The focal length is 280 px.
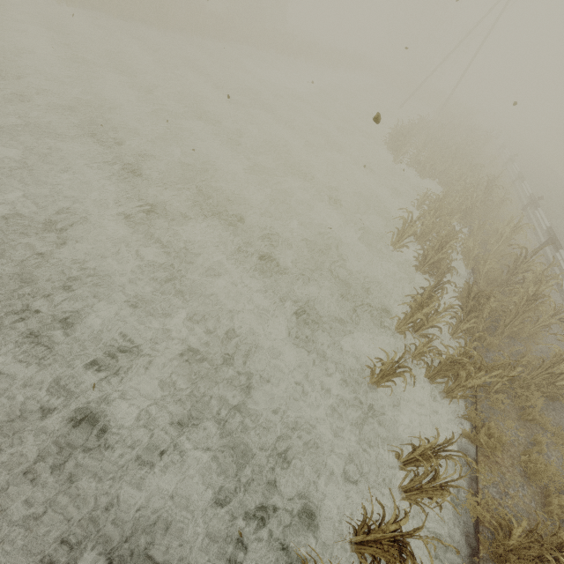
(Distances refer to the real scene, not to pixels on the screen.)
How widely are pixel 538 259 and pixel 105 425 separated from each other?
16.8m

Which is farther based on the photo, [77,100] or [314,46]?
[314,46]

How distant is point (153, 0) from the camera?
20.2 metres

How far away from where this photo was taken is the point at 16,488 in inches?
141

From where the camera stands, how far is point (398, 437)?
5.70 meters

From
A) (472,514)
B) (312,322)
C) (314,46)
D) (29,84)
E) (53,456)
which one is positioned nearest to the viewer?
(53,456)

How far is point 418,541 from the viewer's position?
4.59m

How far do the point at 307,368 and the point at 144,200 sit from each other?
651 cm

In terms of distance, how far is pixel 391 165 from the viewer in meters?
16.8

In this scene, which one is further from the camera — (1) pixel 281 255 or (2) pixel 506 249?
(2) pixel 506 249

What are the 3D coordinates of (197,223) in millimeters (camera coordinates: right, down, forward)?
(-2453, -1708, 8219)

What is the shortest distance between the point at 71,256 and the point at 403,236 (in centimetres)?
928

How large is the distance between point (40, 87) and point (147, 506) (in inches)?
556

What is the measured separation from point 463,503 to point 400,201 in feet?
40.2

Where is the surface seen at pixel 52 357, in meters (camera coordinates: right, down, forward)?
(-3.84, 1.26, 4.71)

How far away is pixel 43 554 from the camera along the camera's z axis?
331cm

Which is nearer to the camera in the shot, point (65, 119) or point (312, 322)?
point (312, 322)

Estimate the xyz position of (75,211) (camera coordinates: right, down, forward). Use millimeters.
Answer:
(-5124, -1737, 6992)

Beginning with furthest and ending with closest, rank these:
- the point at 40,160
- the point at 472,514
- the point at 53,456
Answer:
1. the point at 40,160
2. the point at 472,514
3. the point at 53,456

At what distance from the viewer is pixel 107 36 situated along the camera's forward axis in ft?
54.9

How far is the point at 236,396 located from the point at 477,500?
4.47 m

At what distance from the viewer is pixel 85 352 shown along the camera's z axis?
4.92 meters

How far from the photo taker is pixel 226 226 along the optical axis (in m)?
8.55
